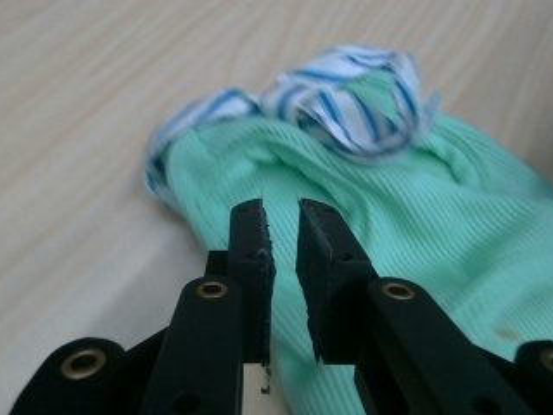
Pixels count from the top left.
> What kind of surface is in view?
A pale wood-grain surface
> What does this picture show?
A black gripper points at a crumpled green ribbed cloth with blue and white striped fabric along its edge, lying on a pale wood-grain surface.
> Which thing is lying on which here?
The green cloth with striped edging is lying on the pale wood-grain surface.
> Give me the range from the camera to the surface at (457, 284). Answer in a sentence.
The surface at (457, 284) appears at a camera distance of 15.2 centimeters.
